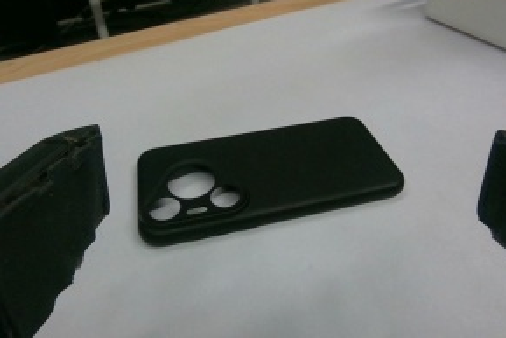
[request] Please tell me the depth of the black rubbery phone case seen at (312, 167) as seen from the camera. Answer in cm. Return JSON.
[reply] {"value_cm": 24.6}
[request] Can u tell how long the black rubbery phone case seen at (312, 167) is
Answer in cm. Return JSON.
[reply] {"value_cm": 16.1}
